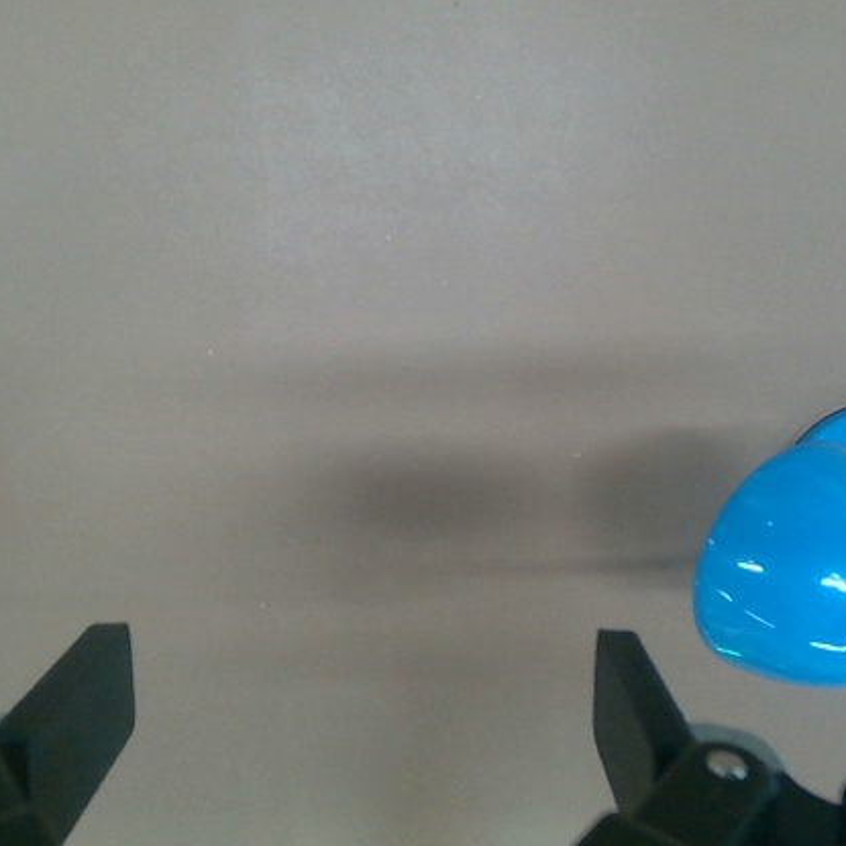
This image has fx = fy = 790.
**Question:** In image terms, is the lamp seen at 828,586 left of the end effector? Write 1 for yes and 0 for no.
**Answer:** 0

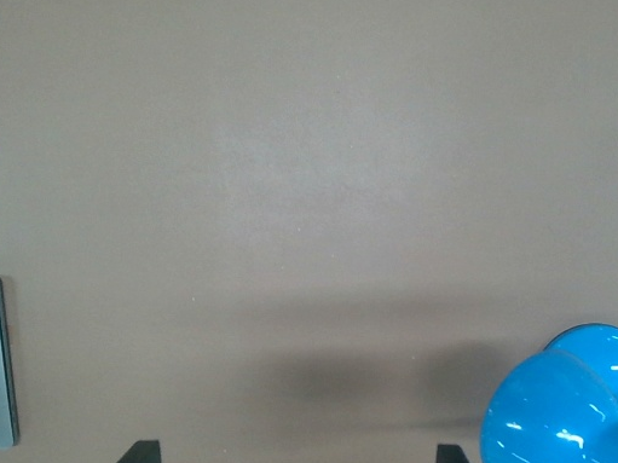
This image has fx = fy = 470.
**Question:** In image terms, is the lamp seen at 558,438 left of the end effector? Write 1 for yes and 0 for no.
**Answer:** 0

